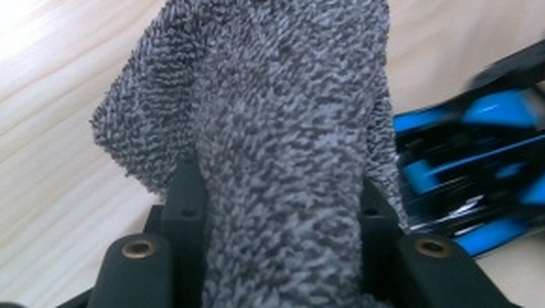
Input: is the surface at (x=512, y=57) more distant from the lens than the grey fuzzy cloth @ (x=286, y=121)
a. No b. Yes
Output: b.
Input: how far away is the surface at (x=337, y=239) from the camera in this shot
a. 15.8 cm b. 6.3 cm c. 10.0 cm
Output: b.
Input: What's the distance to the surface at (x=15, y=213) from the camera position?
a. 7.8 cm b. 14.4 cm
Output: b.
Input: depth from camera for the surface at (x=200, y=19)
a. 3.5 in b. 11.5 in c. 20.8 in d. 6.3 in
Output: a.
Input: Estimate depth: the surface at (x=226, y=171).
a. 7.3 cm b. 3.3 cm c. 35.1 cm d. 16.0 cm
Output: a.
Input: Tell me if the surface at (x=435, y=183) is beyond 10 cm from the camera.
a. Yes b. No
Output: a.
